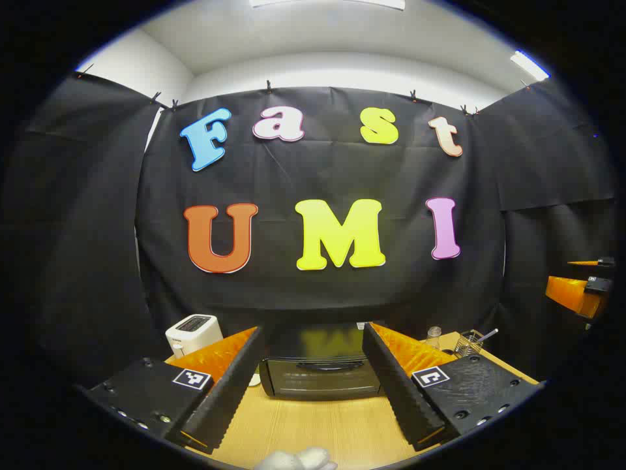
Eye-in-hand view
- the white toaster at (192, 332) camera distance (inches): 18.6
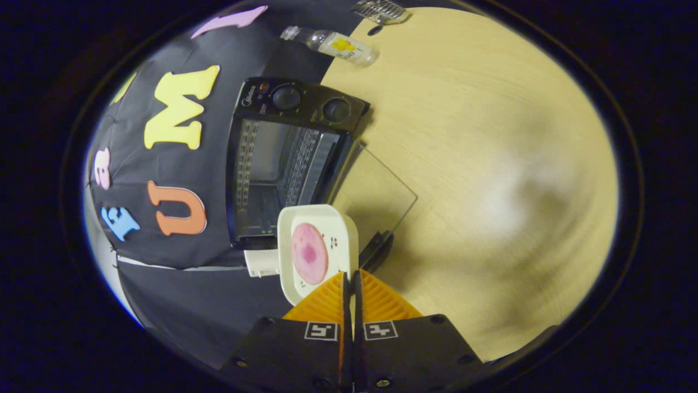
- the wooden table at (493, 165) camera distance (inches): 4.9
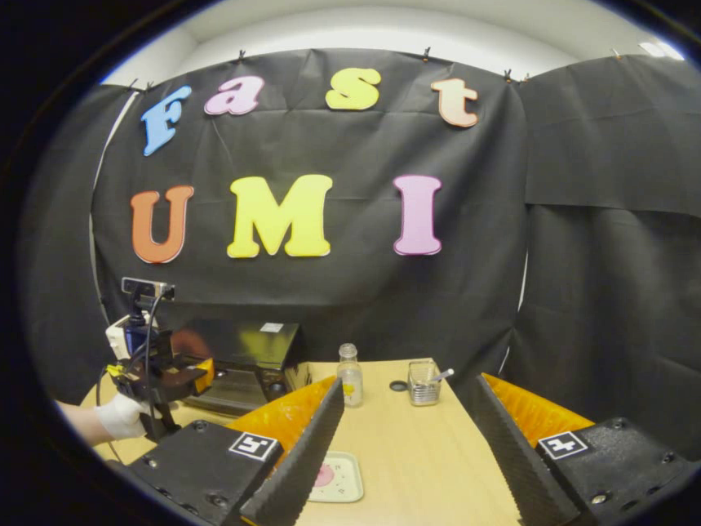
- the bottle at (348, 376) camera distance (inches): 20.7
